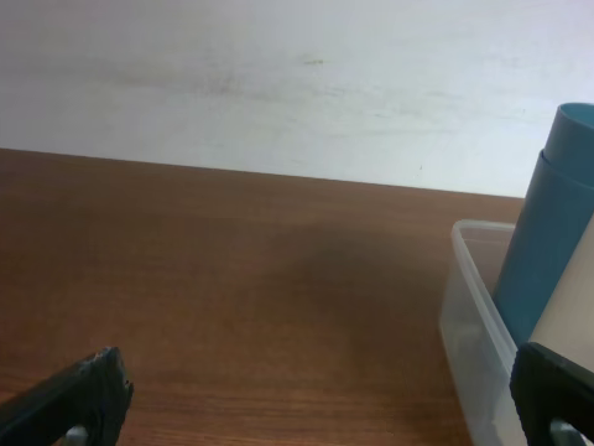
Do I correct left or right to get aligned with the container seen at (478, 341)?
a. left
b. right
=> b
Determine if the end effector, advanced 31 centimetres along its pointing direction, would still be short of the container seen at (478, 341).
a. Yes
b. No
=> b
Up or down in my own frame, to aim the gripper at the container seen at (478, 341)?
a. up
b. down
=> b
